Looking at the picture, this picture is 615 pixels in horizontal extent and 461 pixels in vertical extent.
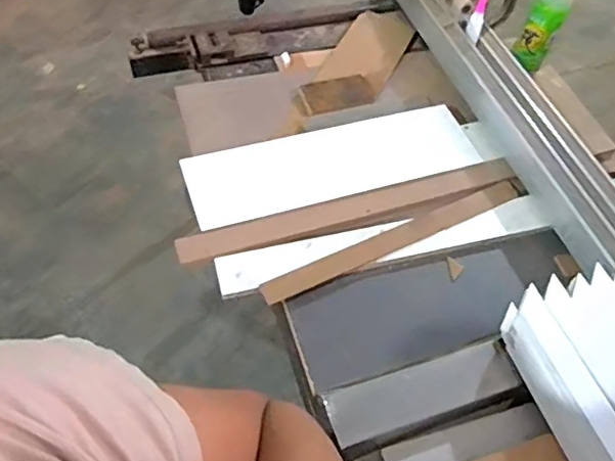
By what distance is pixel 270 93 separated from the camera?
3.456ft

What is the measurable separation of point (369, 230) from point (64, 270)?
4.039 feet

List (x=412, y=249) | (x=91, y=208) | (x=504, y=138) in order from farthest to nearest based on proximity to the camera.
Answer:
(x=91, y=208) > (x=504, y=138) > (x=412, y=249)

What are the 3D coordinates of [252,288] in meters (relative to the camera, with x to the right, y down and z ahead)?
(-0.079, 0.084, 0.817)

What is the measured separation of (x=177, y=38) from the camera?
1105 millimetres

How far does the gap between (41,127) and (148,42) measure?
4.091ft

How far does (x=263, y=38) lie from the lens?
1158mm

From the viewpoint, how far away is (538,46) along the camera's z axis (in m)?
1.099

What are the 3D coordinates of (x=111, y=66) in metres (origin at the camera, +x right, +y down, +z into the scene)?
(-0.783, -0.652, 2.273)

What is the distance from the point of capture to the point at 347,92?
3.473 ft

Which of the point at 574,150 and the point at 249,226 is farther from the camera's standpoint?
the point at 574,150

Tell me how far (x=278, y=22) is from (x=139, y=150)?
0.911 m

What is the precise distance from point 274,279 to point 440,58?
0.573m

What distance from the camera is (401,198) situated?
3.028 ft

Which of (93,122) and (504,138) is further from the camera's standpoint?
(93,122)

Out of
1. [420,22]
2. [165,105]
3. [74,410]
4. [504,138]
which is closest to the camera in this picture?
[74,410]

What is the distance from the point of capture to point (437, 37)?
1.097m

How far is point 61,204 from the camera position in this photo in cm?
185.7

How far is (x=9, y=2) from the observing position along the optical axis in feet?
7.927

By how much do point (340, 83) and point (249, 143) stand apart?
0.754 ft

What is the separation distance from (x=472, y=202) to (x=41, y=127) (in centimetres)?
179.8

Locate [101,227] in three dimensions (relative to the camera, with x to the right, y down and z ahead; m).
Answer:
(-0.653, -0.010, 1.805)

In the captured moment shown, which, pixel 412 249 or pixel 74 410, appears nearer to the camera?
pixel 74 410
